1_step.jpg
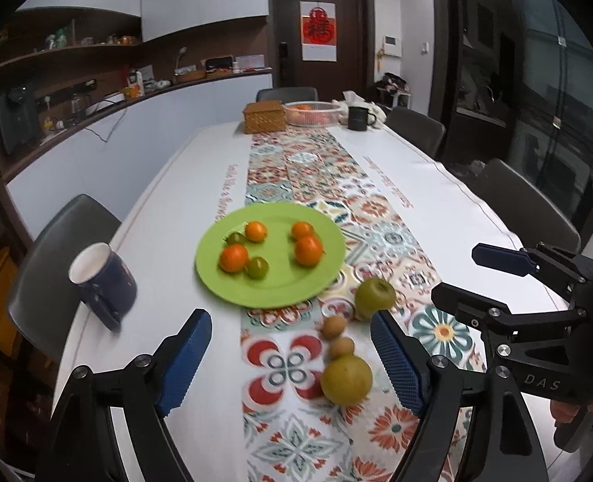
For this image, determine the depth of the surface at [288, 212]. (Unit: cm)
41.8

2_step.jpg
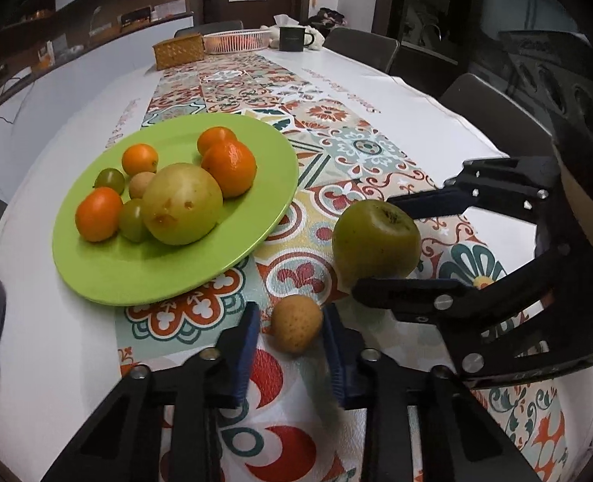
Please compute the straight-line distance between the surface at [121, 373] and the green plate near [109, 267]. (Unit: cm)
6.6

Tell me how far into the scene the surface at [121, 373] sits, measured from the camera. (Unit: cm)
9.5

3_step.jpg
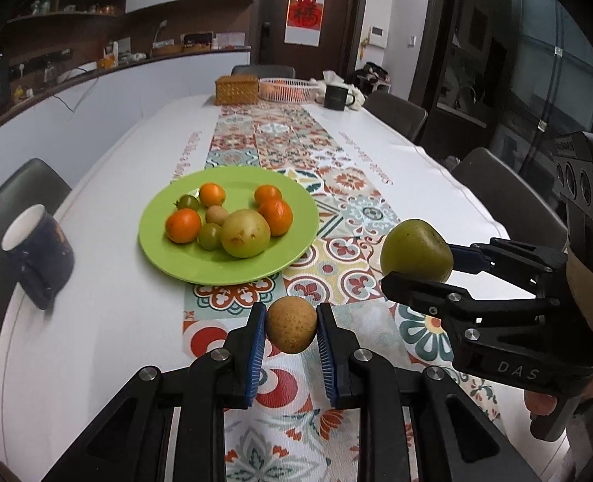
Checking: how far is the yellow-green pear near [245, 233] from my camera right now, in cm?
21.7

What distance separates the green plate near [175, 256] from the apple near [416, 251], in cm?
21.7

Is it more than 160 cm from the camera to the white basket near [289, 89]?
No

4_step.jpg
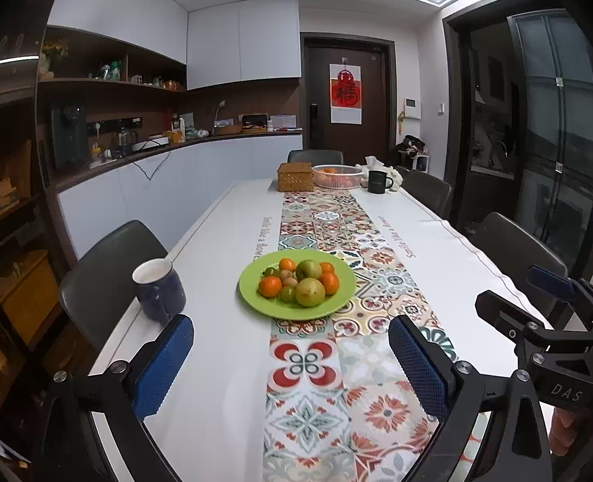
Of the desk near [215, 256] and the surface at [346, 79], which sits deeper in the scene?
surface at [346, 79]

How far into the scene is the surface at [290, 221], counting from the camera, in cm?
75.2

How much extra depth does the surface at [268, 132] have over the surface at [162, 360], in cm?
186.2

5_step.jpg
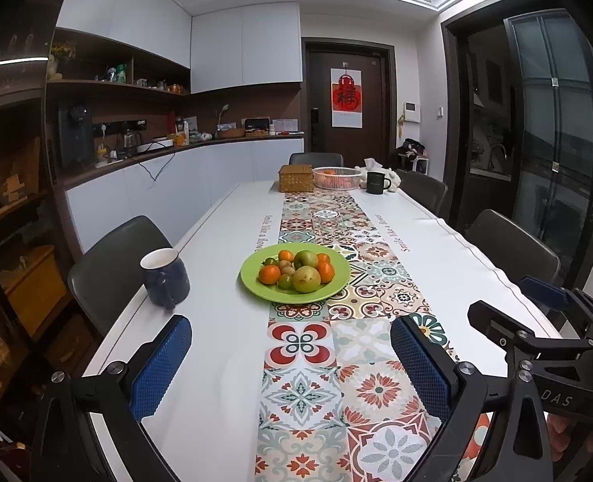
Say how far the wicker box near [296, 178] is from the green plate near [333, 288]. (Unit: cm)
74.9

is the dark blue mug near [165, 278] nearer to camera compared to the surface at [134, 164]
Yes

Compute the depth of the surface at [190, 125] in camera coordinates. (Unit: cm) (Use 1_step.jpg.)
171.1

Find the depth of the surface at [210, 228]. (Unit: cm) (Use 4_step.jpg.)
72.4

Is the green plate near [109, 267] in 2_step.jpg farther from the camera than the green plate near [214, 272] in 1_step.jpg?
No

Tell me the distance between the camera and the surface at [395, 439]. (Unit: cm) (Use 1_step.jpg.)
16.2

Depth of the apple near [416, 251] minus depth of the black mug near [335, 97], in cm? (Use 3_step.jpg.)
-65.9

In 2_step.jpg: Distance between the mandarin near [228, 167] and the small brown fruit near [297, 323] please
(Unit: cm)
10.4

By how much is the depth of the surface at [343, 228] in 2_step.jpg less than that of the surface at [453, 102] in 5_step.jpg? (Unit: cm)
134.9

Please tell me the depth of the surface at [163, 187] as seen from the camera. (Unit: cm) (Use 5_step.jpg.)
131.4

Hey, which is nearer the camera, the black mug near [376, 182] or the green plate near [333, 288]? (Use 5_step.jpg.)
green plate

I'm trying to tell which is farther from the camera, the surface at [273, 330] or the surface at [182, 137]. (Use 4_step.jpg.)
surface at [182, 137]

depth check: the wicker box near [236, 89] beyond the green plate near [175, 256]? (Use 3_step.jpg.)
Yes

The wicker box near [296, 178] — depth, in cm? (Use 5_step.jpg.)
107.2

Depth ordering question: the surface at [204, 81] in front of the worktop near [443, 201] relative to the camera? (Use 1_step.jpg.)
No

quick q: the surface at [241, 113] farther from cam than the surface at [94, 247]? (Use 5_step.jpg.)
Yes

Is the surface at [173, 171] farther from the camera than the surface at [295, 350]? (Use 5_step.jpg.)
Yes

